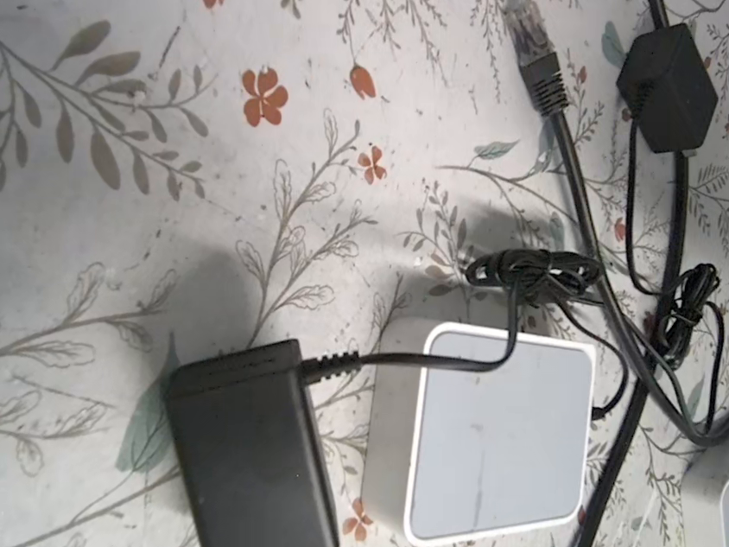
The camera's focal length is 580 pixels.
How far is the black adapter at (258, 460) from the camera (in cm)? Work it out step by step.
Physical size ≈ 3.4 cm
Edge pixels: (183, 477), (319, 447)
Size in the image = √((319 − 183)² + (477 − 447)²) = 139 px
Depth = focal length × physical size / size in the image = 580 × 3.4 / 139 = 14.2 cm
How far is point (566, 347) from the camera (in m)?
0.236
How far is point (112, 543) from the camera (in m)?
0.153
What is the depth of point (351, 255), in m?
0.198
